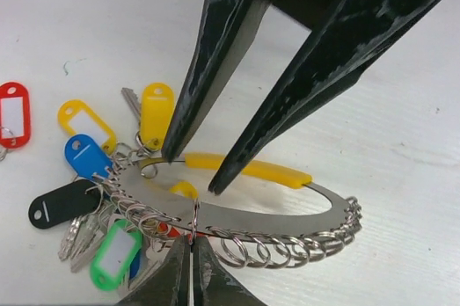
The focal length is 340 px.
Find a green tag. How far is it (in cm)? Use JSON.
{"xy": [120, 247], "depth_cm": 20.4}
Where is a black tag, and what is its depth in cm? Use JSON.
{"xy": [55, 207], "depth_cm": 21.3}
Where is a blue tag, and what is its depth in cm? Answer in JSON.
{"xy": [84, 156], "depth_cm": 21.6}
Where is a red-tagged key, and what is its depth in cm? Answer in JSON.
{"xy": [12, 120], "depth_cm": 22.8}
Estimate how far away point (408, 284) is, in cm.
21.9
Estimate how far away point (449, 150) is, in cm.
23.8
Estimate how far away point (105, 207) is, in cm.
21.8
